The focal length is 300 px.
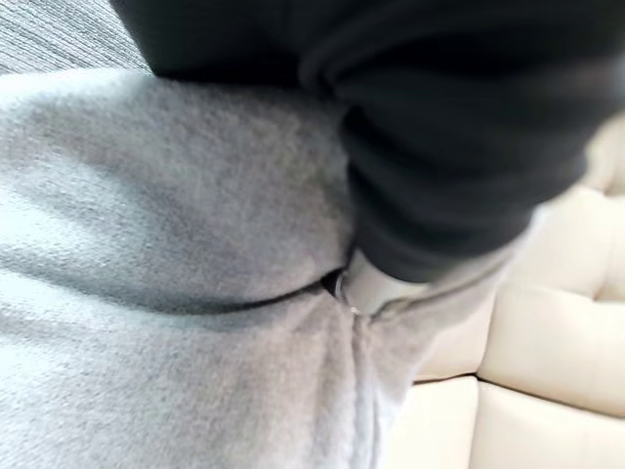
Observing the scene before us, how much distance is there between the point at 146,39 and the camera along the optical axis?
6.3cm

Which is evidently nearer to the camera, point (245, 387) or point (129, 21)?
point (129, 21)

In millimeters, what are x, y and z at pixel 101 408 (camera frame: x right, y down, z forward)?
(-50, 36, 71)

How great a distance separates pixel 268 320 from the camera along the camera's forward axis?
86mm

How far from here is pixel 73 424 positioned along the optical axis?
0.228 feet

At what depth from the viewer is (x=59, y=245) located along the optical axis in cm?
6.9

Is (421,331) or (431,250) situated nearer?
(431,250)

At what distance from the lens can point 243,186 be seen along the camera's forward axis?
77 mm

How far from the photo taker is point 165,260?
0.074 metres

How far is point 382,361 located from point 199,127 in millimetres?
90

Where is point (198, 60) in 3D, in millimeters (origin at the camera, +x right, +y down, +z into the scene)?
(-26, -42, 67)

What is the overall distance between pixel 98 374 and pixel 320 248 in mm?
61

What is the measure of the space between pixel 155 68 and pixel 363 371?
0.336 feet

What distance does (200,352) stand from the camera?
0.078 meters

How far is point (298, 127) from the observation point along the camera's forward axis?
7.5 centimetres

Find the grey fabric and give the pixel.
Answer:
[176,294]

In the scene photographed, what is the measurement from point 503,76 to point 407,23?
0.015 meters

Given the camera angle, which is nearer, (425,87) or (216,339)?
(425,87)
